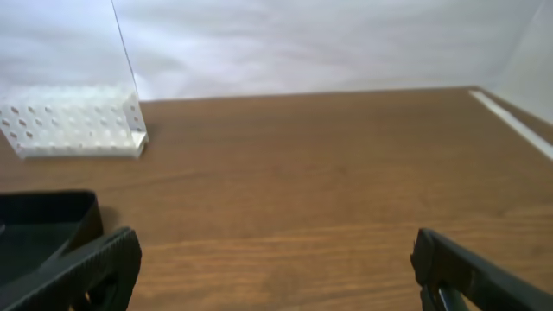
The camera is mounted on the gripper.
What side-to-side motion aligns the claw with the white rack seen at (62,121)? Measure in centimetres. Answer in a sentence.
My estimate is 32.5 cm to the left.
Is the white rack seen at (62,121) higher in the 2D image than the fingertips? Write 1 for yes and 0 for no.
1.
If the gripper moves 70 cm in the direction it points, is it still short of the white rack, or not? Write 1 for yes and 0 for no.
0
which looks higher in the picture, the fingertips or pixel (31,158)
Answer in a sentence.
Pixel (31,158) is higher in the picture.
